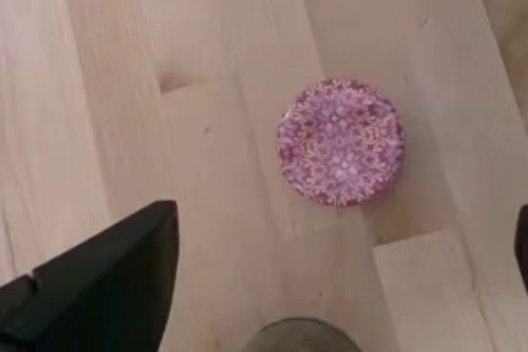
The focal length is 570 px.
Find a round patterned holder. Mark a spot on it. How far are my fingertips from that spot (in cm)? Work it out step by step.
Where the fingertips would meet: pixel (355, 229), depth ≈ 10.9 cm
Round patterned holder: pixel (340, 134), depth ≈ 27.3 cm
Ahead = object depth - fingertip depth = 27.3 - 10.9 = 16.4 cm
Right of the fingertips ≈ 0.9 cm
Down from the fingertips ≈ -1.7 cm
Distance = sqrt(ahead^2 + right^2 + down^2) = sqrt(16.4^2 + 0.9^2 + (-1.7)^2) = 16.5 cm
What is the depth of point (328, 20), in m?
0.32
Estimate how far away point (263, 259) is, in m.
0.31
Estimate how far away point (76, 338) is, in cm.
6.7
